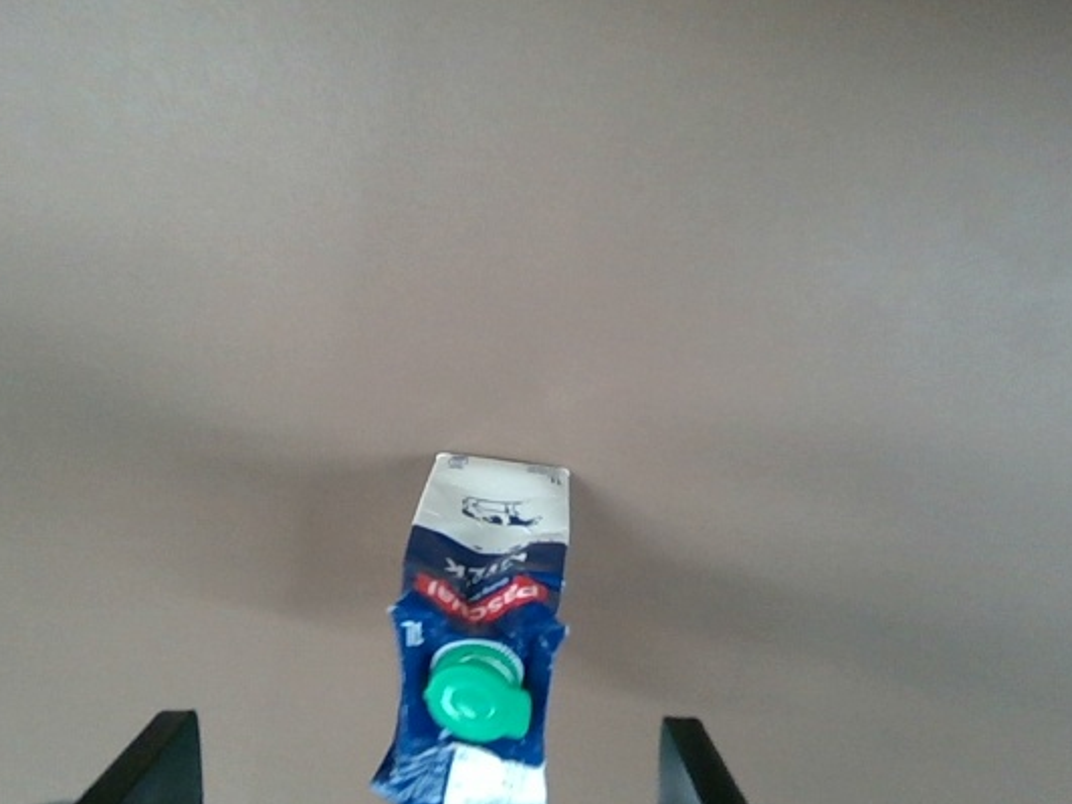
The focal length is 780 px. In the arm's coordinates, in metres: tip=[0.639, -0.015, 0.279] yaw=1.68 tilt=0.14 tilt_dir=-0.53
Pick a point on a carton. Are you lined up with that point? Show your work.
Carton: at (479, 572)
Where the gripper would land: (507, 445)
Offset right in the picture ≈ -0.003 m
Offset up in the picture ≈ -0.019 m
Picture right, in the arm's axes = (cos(yaw), sin(yaw)) = (cos(1.68), sin(1.68)) = (-0.109, 0.994)
Picture up, in the arm's axes = (-sin(yaw), cos(yaw)) = (-0.994, -0.109)
Move = offset right × picture right + offset up × picture up = -0.003 × (-0.109, 0.994) + (-0.019) × (-0.994, -0.109) = (0.019, -0.001) m
Goal = tip + move = (0.639, -0.015) + (0.019, -0.001) = (0.658, -0.016) m
Distance to move = √(0.019² + (-0.001)²) = 0.019 m
Lined up (within 0.02 m)? 0.019 < 0.02, so yes
